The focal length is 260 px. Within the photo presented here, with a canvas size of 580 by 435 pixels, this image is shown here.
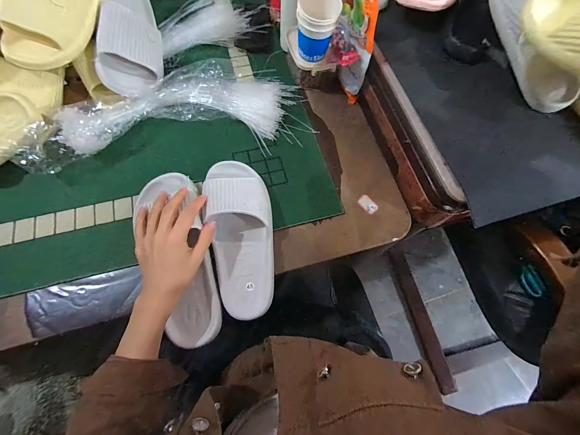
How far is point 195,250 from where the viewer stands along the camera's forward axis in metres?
0.362

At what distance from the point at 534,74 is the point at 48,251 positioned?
87.6cm

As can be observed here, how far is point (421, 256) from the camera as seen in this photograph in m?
1.172

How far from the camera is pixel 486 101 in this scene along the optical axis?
444 mm

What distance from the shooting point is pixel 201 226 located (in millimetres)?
380

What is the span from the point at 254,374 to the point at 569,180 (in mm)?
573

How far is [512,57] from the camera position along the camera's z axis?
43.0 centimetres

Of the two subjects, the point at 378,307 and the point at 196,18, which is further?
the point at 378,307

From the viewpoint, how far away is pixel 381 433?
8.49 inches

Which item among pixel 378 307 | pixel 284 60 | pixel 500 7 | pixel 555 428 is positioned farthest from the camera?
pixel 378 307

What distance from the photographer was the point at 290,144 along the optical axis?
509mm

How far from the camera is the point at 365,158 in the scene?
1.694 ft

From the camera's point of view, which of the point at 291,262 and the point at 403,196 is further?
the point at 403,196

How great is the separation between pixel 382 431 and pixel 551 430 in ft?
0.388

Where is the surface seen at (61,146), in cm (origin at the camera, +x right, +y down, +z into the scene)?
(-39.0, -12.2, 44.3)

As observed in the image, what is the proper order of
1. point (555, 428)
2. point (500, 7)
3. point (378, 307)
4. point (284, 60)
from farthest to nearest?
point (378, 307) → point (284, 60) → point (500, 7) → point (555, 428)

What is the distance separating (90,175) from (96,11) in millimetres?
287

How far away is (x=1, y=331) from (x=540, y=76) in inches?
37.22

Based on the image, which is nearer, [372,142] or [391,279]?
[372,142]

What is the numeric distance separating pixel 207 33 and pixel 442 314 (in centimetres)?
131.3

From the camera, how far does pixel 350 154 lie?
51.7 centimetres

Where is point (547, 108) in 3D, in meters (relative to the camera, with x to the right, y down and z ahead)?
(0.427, -0.181, 0.429)

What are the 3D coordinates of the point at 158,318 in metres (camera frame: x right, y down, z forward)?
(-0.167, 0.128, 0.329)
